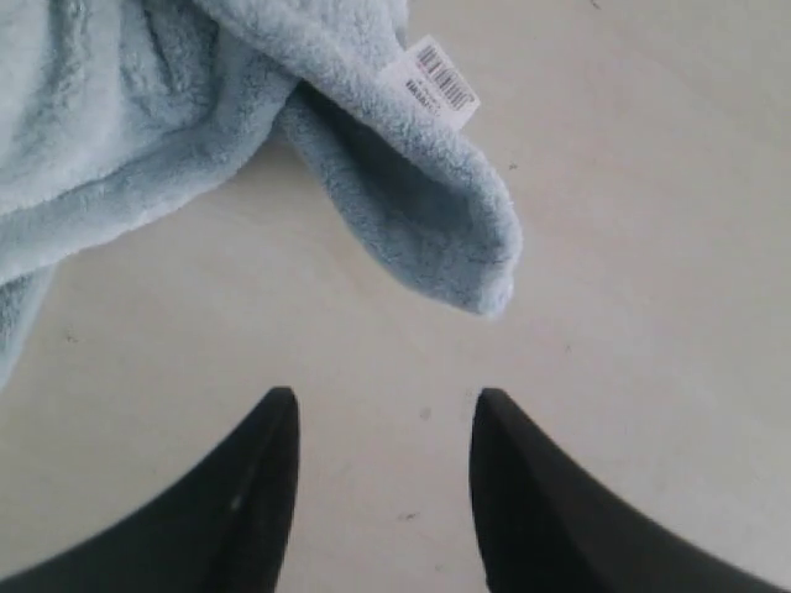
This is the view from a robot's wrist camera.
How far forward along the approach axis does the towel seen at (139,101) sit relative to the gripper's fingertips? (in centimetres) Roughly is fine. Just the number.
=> 10
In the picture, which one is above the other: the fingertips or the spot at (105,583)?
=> the fingertips
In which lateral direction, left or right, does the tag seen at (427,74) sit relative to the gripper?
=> right
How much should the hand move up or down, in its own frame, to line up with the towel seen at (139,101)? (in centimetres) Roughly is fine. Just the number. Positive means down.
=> -5
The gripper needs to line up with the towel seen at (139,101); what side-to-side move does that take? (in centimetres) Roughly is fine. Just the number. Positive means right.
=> -8
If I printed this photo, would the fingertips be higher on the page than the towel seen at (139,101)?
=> no
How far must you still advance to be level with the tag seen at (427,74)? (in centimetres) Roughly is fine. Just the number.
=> 10
